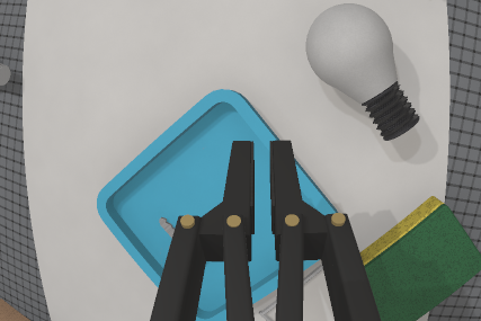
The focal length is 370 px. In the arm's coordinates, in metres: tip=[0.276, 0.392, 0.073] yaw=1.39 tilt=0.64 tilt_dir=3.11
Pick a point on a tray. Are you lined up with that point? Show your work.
Tray: at (195, 188)
Where the gripper would land if lowered vertically: (274, 140)
Gap right in the picture: about -0.053 m
Gap up in the picture: about -0.034 m
Picture right, in the arm's axes = (cos(yaw), sin(yaw)) = (cos(1.39), sin(1.39)) = (0.180, 0.984)
Picture up, in the arm's axes = (-sin(yaw), cos(yaw)) = (-0.984, 0.180)
Move = gap right * picture right + gap up * picture up = -0.053 * (0.180, 0.984) + (-0.034) * (-0.984, 0.180) = (0.024, -0.058) m
Goal = tip + move = (0.276, 0.392) + (0.024, -0.058) = (0.300, 0.334) m
Length of the move = sqrt(0.024^2 + (-0.058)^2) = 0.063 m
Lined up (within 0.02 m)? 0.063 >= 0.02, so no
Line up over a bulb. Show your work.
Bulb: at (361, 64)
Where the gripper would land if lowered vertically: (274, 140)
Gap right in the picture: about 0.047 m
Gap up in the picture: about 0.042 m
Picture right, in the arm's axes = (cos(yaw), sin(yaw)) = (cos(1.39), sin(1.39)) = (0.180, 0.984)
Picture up, in the arm's axes = (-sin(yaw), cos(yaw)) = (-0.984, 0.180)
Move = gap right * picture right + gap up * picture up = 0.047 * (0.180, 0.984) + 0.042 * (-0.984, 0.180) = (-0.033, 0.054) m
Goal = tip + move = (0.276, 0.392) + (-0.033, 0.054) = (0.243, 0.446) m
Length of the move = sqrt((-0.033)^2 + 0.054^2) = 0.063 m
Already lined up (within 0.02 m)? 0.063 >= 0.02, so no
